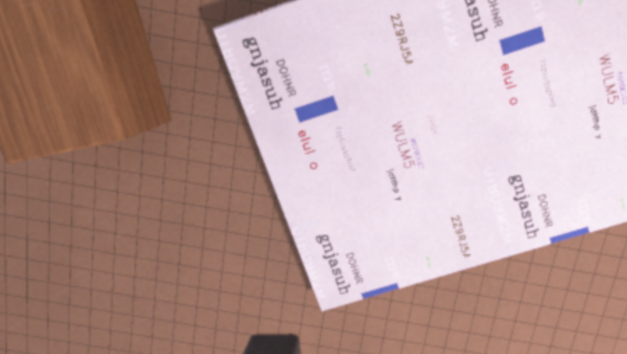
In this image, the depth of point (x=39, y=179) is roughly thirty-six centimetres.
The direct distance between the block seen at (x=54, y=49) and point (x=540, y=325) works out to twenty-nine centimetres.
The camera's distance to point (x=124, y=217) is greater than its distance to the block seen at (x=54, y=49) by eight centimetres.
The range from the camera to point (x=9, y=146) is twenty-nine centimetres.
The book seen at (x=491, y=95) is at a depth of thirty-one centimetres.
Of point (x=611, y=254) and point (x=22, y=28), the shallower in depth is point (x=22, y=28).
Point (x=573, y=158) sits thirty-one centimetres from the camera.
